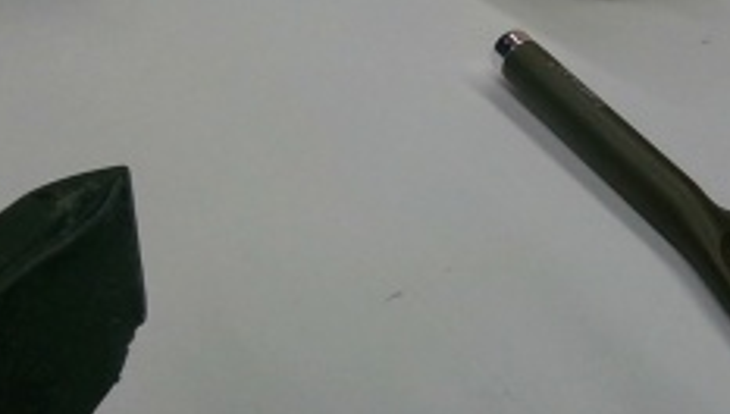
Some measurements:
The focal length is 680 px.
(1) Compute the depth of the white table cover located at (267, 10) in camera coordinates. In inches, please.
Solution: approx. 12.5 inches
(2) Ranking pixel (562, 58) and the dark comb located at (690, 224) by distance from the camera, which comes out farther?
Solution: pixel (562, 58)
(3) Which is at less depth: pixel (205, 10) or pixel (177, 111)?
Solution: pixel (177, 111)
